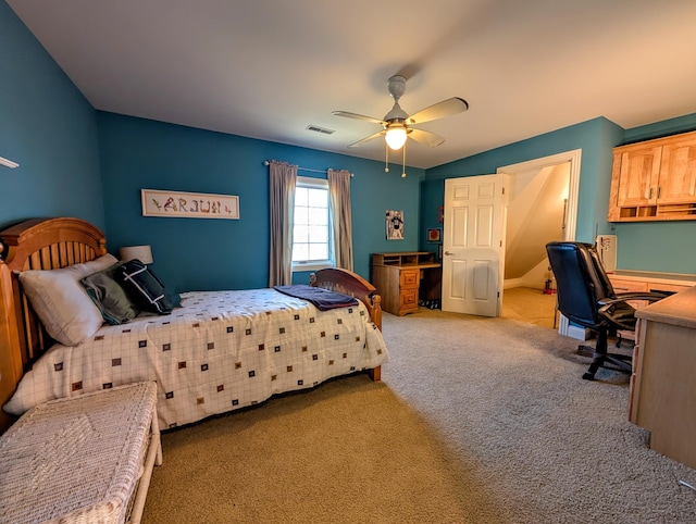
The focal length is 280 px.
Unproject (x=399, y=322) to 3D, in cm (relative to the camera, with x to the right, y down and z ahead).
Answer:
(74, 87, 398)

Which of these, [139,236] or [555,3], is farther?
[139,236]

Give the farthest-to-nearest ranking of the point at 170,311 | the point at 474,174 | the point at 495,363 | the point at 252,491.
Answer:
the point at 474,174
the point at 495,363
the point at 170,311
the point at 252,491

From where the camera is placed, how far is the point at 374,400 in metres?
2.10

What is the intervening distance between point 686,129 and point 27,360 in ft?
19.1

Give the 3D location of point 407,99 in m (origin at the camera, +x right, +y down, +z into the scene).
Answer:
(0.57, -1.58, 2.69)

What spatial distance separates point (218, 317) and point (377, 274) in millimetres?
3152

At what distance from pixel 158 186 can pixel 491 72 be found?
3524mm

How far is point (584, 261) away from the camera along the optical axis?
225cm

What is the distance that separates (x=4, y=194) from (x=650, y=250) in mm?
5763

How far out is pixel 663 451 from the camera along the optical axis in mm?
1505

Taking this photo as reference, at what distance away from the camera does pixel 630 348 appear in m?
2.97

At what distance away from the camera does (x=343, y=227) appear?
14.2 feet

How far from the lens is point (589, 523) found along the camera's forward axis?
117 cm

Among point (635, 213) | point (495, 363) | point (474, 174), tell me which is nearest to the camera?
point (495, 363)

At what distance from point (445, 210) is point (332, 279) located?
2.61 meters

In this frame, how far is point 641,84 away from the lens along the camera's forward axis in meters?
2.39

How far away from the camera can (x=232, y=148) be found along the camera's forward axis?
11.6 feet

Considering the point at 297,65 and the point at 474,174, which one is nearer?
the point at 297,65

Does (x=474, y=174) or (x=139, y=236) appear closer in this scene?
(x=139, y=236)

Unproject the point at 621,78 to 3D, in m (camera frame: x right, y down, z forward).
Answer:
(2.29, -1.53, 2.32)

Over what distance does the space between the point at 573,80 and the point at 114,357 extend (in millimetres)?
3892

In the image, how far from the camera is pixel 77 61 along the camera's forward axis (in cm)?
209
